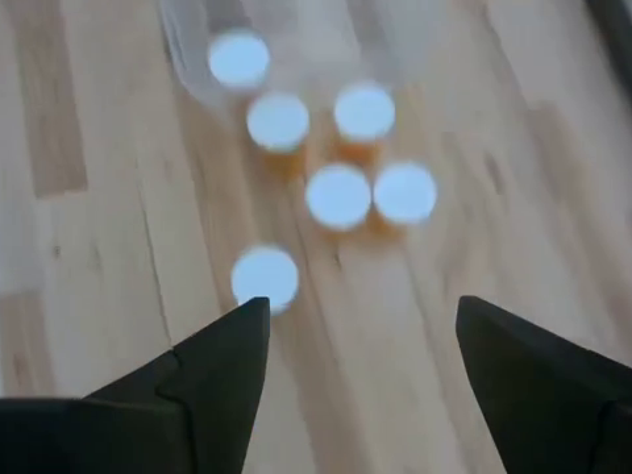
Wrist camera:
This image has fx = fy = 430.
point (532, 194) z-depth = 367 millimetres
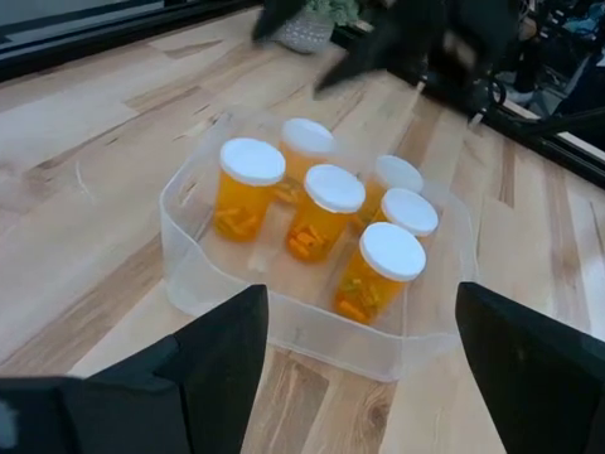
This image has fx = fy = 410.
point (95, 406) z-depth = 43 millimetres
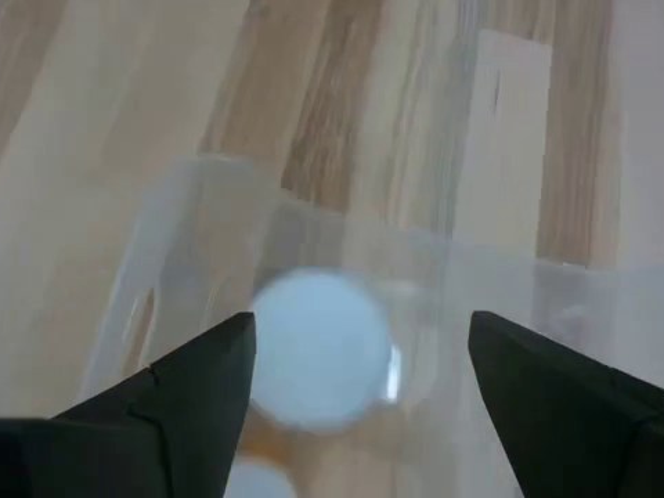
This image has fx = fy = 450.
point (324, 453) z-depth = 186 millimetres
